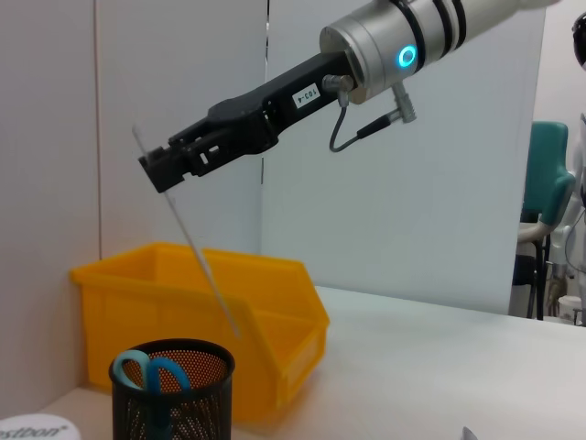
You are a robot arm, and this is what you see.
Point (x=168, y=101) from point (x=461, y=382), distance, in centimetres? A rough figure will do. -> Approx. 45 centimetres.
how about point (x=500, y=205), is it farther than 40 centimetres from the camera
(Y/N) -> Y.
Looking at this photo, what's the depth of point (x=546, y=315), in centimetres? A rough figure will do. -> Approx. 224 centimetres.
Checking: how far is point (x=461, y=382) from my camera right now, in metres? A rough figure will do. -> Approx. 0.60 metres.
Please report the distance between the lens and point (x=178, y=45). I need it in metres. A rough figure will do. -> Approx. 0.66 metres.
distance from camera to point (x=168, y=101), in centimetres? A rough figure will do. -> Approx. 65 centimetres.
